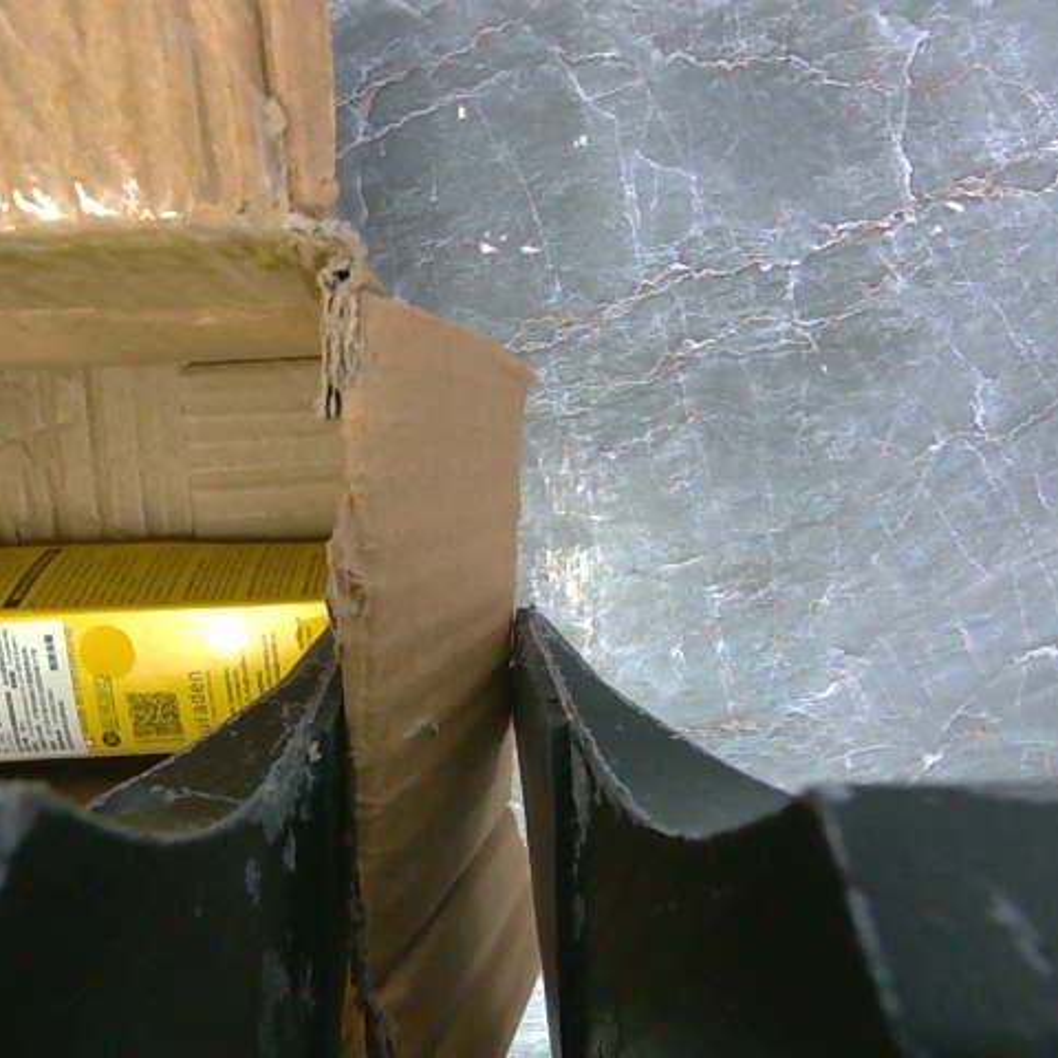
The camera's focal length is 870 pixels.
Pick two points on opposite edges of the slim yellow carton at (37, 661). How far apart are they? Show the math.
True span ≈ 5.1 cm
Edges: (34, 548), (41, 758)
Apparent span = sqrt((41 - 34)^2 + (758 - 548)^2) = 210 px
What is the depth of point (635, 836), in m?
0.069
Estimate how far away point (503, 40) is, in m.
0.208
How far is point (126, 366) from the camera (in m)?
0.215
